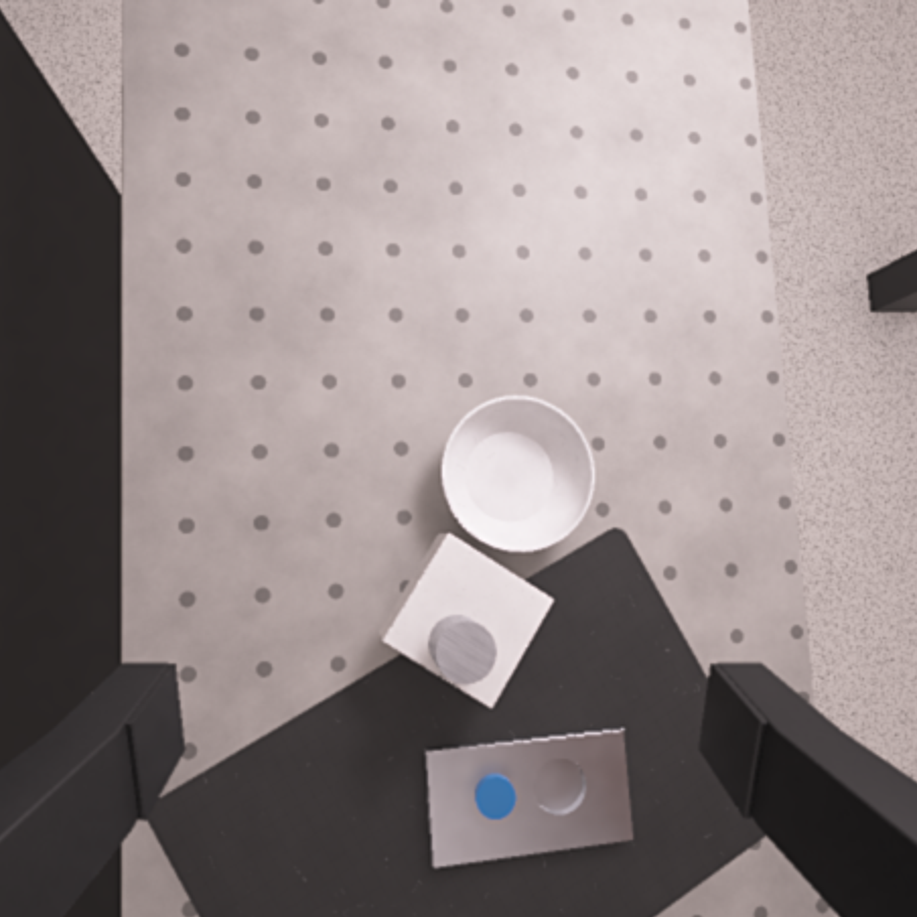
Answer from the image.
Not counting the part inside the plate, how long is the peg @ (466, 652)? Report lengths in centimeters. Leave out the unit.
3.5

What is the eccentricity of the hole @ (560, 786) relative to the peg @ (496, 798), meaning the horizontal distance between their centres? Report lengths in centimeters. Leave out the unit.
4.9

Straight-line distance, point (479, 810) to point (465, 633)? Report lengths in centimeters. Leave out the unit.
14.9

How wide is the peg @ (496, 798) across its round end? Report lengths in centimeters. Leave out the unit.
2.9

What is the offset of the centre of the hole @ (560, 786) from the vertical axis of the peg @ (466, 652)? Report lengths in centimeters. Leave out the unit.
13.7

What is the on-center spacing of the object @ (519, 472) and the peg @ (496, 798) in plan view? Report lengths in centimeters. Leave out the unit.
23.0

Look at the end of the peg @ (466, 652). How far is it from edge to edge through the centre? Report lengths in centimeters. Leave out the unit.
3.8

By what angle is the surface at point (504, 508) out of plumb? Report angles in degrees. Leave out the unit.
90

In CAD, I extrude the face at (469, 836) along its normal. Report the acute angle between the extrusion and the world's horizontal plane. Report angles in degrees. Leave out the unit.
90

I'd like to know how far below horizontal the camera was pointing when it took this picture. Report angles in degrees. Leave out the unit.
77

